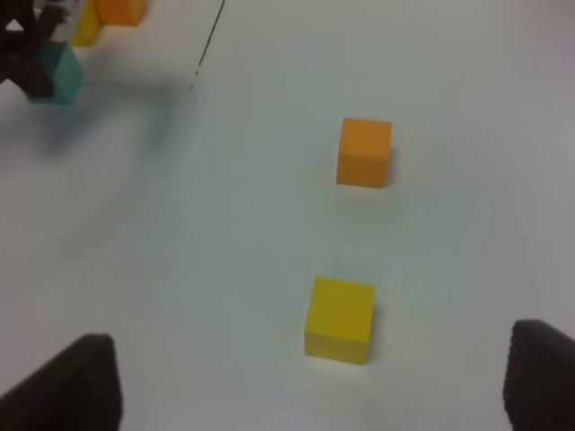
Input: Would a 0.2 metres advance of the TCP along its approach vector fall short of the teal cube seen at 58,60?
A: Yes
B: No
Output: A
Input: Determine how far the end effector tips are from the orange block seen at 366,138.
A: 2.46 metres
B: 1.28 metres
C: 0.66 metres
D: 0.34 metres
Output: D
Input: Would you need to slide right to line up with the teal cube seen at 58,60?
A: No
B: Yes
Output: A
